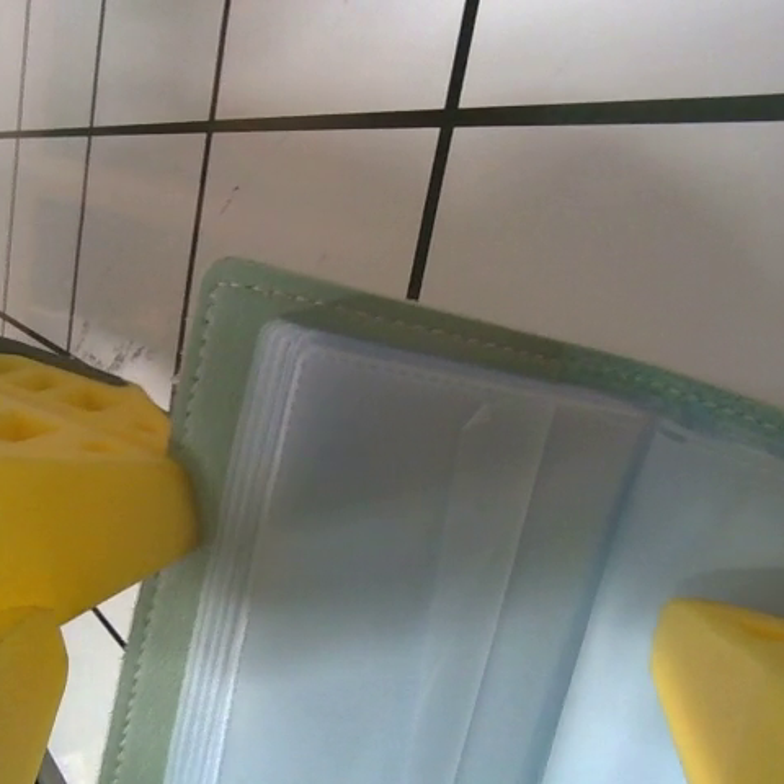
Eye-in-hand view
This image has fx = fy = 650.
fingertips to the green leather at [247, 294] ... 2.1 inches.
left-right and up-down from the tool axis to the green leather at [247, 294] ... 0.6 inches to the left; 1.7 inches up.
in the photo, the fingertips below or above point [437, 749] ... Above.
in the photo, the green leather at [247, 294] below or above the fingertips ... Above.
